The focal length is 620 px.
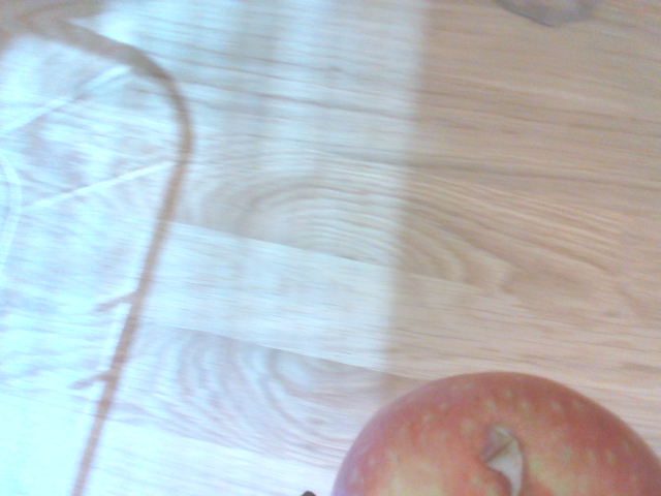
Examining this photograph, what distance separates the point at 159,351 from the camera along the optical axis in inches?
12.90

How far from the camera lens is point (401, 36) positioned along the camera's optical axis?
13.25 inches

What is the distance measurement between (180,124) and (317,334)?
134 mm

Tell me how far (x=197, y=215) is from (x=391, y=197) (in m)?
0.103

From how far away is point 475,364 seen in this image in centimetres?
32.1

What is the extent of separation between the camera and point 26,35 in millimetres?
342

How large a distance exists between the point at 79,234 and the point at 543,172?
0.246 metres

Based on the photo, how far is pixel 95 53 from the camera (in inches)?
13.42

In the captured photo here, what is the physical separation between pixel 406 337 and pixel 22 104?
23.9 cm

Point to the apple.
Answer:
[506, 444]

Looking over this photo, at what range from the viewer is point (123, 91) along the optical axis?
0.339m

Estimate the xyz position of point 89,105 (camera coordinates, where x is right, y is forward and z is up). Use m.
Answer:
(-0.130, 0.339, 0.073)

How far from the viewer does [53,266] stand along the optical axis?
333 millimetres

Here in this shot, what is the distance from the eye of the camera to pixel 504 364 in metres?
0.321

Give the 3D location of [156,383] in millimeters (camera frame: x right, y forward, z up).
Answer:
(-91, 326, -74)
